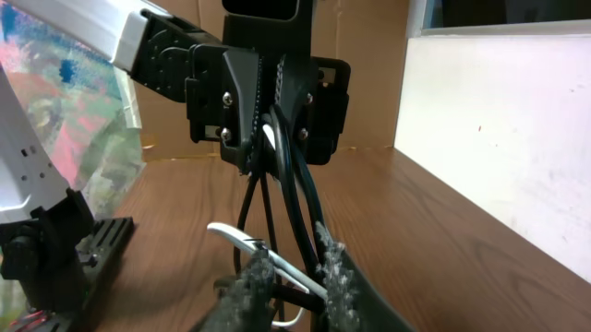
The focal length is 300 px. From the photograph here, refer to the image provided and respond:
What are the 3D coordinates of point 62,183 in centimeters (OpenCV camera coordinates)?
(-27.1, 2.2, 34.9)

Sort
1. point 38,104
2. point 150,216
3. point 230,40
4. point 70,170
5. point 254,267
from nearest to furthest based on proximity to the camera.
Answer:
point 254,267 < point 230,40 < point 150,216 < point 38,104 < point 70,170

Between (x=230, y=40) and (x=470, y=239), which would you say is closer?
(x=230, y=40)

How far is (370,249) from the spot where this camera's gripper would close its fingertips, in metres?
0.47

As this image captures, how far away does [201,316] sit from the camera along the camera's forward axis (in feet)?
1.32

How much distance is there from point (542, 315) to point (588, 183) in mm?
214

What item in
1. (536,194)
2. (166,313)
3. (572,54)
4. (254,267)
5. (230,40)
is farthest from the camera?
(536,194)

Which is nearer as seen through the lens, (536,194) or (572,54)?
(572,54)

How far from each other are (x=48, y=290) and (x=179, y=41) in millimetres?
338

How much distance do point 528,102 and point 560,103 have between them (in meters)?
0.06

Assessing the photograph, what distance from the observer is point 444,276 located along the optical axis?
47.0 centimetres

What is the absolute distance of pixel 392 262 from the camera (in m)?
0.50

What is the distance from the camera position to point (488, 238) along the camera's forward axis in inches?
22.06

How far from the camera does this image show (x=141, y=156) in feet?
2.98

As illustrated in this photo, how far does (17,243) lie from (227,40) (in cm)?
32.2

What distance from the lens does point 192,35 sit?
23.7 centimetres

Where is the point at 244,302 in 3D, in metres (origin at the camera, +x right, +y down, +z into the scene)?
(-0.011, 0.031, 0.066)

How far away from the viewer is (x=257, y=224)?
1.969 feet

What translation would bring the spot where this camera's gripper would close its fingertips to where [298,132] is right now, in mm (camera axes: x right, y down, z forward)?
(4, -53, 74)

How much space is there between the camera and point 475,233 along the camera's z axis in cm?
57.2

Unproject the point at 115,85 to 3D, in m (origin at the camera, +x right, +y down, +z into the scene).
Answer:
(-0.493, -0.220, 0.829)

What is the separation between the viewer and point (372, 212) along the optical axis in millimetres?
641

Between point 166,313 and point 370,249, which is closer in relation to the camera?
point 166,313

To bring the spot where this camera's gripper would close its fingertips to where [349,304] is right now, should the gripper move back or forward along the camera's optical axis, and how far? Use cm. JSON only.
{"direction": "back", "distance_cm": 3.1}

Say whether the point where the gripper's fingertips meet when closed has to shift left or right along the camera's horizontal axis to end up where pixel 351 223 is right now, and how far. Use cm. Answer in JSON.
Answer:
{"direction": "right", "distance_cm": 11.8}

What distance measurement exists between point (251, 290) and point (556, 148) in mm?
623

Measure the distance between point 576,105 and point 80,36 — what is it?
0.65 meters
